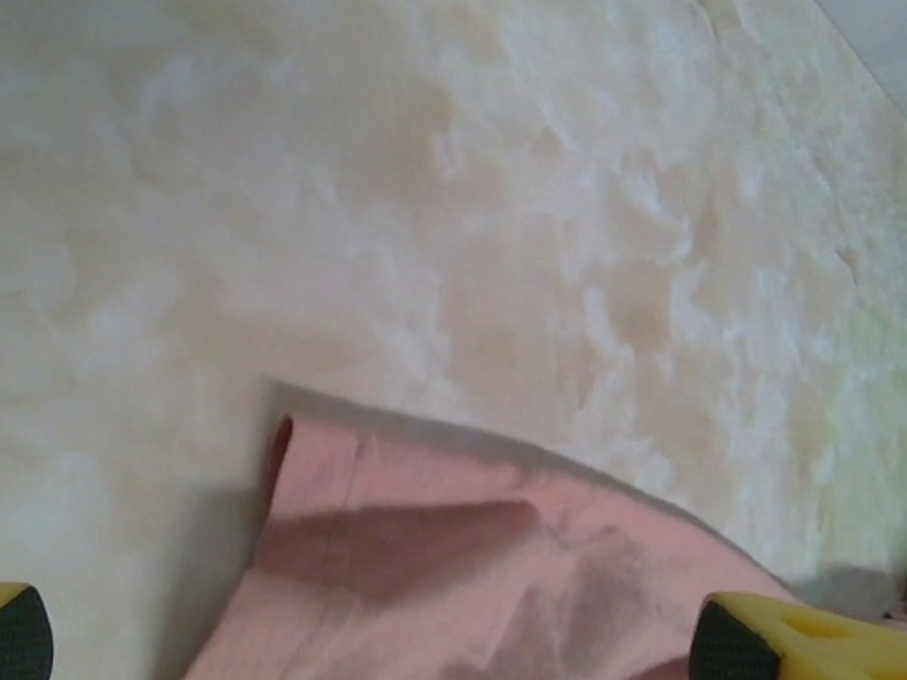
Prompt: Along the direction of approach, how far does the pink fabric seen at <451, 622> lie ahead of the tips? In cm, please. Leave out the unit.
Response: 6.6

Prompt: gripper to the pink fabric seen at <451, 622>: go left or go right?
Response: right

